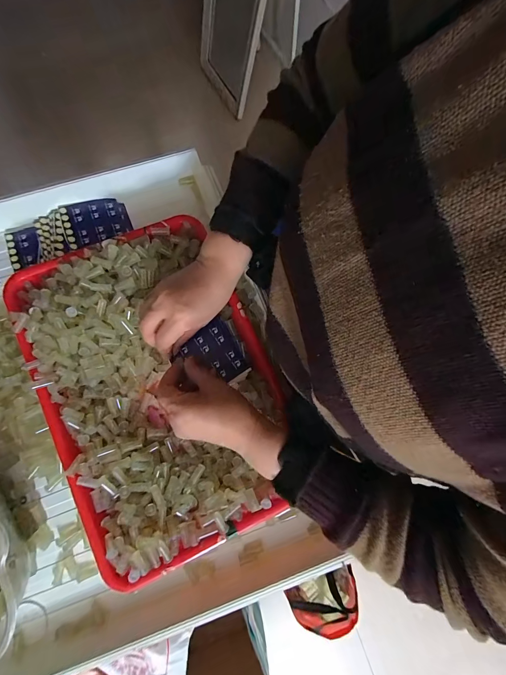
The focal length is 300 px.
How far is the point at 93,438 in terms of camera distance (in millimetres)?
343

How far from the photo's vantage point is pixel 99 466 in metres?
0.333

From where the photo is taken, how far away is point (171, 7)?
1356mm

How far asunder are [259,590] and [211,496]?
117 mm

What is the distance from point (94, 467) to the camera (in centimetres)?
33.1

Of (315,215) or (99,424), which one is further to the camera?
(99,424)

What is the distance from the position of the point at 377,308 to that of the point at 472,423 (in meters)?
0.076

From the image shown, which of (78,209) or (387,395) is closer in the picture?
(387,395)

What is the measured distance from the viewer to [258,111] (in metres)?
1.510

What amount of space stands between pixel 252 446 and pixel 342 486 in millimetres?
87

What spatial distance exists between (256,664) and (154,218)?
49.31 inches

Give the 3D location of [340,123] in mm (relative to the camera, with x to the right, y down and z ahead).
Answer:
(63, -154, 226)

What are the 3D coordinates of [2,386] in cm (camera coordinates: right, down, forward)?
(-30.8, 6.1, 35.2)

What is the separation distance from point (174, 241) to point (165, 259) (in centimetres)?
3.1

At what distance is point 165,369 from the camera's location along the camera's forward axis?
1.282ft

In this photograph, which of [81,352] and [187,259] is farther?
[187,259]

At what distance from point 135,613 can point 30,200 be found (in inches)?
21.58

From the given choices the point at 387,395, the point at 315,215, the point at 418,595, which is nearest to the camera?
the point at 387,395

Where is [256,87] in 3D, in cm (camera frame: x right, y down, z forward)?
(1.3, -117.8, 146.2)

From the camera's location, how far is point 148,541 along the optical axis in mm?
314

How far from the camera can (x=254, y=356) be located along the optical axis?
39.3 cm

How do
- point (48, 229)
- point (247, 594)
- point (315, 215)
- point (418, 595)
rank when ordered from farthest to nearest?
point (48, 229) > point (247, 594) > point (418, 595) > point (315, 215)

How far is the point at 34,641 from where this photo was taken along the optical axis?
346 mm
